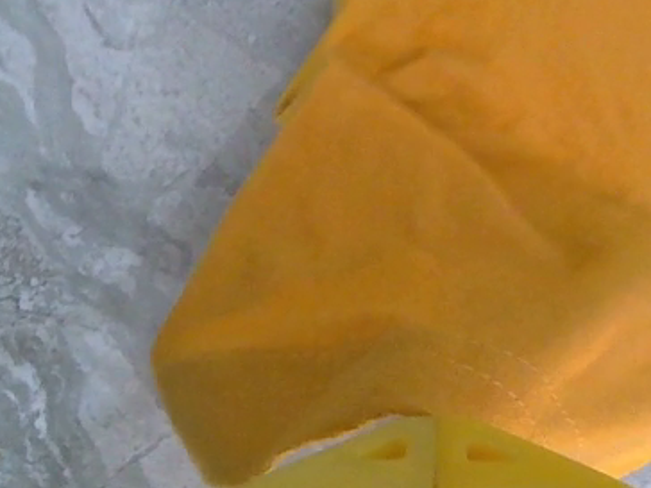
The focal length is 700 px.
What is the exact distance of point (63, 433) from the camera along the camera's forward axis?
177 mm

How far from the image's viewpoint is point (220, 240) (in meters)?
0.187

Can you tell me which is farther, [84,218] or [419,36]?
[419,36]

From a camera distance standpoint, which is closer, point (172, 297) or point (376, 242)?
point (172, 297)

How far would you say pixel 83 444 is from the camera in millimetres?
179

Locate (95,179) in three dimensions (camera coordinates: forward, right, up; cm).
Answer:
(17.6, -5.4, 1.6)

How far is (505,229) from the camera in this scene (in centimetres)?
22.0

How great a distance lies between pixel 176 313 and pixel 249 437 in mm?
36

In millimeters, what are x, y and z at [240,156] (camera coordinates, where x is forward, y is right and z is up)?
(187, -22, 23)

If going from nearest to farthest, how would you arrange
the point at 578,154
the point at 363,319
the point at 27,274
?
the point at 27,274 < the point at 363,319 < the point at 578,154

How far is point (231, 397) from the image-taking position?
18.6 cm

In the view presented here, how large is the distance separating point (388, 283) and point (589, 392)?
8.0 cm

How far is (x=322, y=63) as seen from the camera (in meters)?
0.193

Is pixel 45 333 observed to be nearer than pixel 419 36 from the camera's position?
Yes

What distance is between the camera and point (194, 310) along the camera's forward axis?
185 mm

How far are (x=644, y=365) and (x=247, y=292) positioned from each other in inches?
5.45

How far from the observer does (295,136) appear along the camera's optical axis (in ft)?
0.635

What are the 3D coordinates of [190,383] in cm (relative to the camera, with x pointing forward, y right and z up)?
(18.4, -3.3, -3.5)

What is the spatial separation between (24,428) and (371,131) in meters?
0.115

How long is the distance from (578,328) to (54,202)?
155mm

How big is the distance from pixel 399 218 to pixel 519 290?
4.5 centimetres

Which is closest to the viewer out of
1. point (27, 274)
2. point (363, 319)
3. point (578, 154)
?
point (27, 274)

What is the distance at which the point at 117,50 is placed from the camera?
176 millimetres
